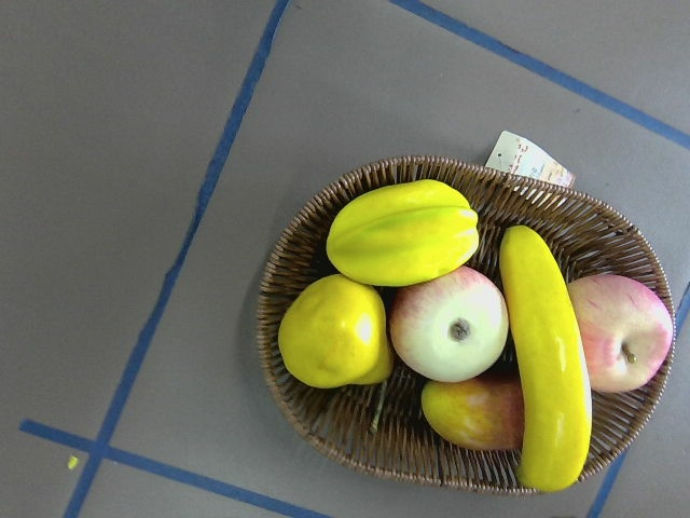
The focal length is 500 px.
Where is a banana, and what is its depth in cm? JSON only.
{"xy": [554, 378], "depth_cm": 30.5}
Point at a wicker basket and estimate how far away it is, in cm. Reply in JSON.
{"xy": [590, 237], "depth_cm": 38.3}
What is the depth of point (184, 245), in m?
0.370
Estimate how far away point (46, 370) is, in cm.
36.4
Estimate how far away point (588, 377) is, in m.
0.308
